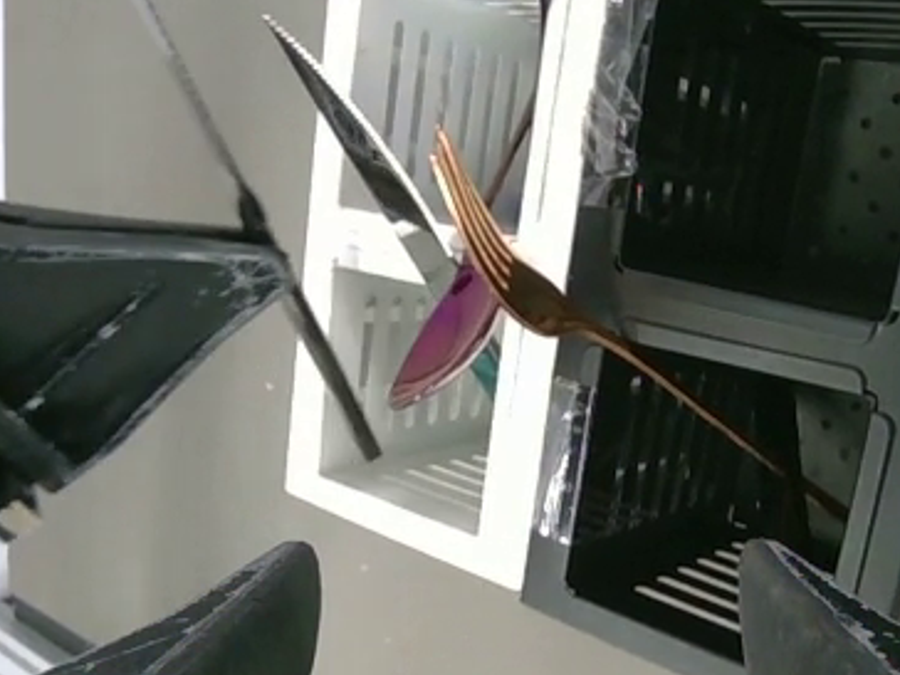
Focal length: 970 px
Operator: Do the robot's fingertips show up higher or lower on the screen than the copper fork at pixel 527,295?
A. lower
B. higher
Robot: A
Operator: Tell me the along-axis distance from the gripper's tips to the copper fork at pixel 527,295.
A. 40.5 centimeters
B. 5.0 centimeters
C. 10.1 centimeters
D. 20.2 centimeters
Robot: C
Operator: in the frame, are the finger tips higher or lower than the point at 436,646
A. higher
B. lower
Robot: A
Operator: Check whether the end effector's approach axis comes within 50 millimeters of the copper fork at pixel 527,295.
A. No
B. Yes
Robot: B
